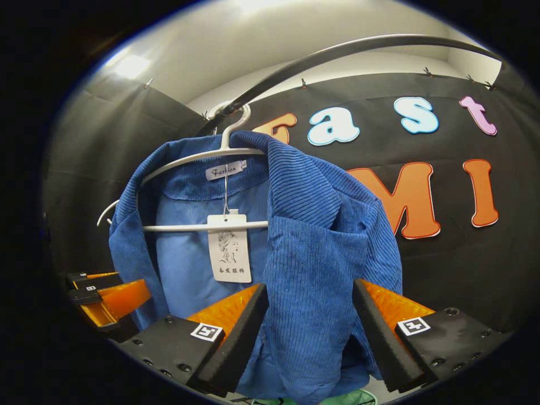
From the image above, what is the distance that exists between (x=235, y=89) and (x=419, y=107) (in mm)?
1678

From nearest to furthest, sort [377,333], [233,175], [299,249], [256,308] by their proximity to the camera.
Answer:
[377,333] → [256,308] → [299,249] → [233,175]

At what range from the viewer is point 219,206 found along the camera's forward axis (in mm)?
219

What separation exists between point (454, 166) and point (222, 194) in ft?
2.58

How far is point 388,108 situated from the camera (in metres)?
0.56

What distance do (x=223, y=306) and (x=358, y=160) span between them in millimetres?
717

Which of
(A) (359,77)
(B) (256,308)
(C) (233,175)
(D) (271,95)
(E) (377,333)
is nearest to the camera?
(E) (377,333)

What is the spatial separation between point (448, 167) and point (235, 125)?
29.19 inches

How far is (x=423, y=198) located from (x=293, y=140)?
636 mm

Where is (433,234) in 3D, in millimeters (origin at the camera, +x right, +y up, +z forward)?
(592, -133, 447)

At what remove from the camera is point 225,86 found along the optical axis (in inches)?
61.97

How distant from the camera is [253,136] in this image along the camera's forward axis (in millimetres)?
199

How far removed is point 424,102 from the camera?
18.05 inches

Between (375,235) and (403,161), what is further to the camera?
(403,161)

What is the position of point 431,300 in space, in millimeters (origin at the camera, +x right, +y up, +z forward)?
(631, -466, 395)

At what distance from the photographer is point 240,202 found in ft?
0.70

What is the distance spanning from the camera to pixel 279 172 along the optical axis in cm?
17.3

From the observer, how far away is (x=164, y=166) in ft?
0.71

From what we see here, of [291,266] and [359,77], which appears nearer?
[291,266]

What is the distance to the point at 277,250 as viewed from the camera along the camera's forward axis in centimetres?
16.2

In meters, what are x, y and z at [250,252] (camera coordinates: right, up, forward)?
(-0.024, -0.066, 0.204)

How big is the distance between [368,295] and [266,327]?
115mm

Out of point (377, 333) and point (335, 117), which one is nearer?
point (377, 333)
